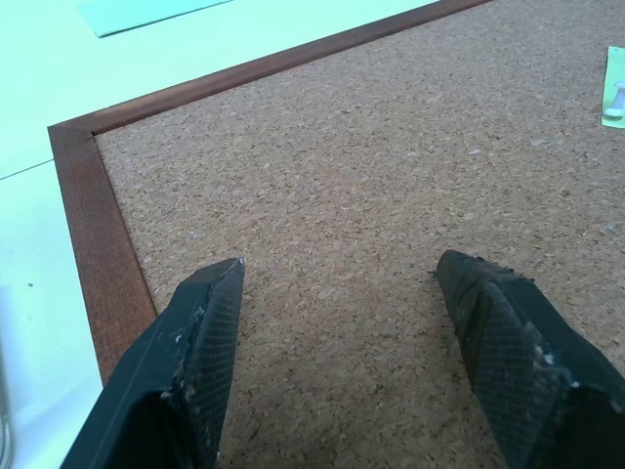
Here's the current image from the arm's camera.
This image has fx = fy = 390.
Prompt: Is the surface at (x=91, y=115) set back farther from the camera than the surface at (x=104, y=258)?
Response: yes

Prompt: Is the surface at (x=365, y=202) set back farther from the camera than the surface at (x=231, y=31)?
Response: no

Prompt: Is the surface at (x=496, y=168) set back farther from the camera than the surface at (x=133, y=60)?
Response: no

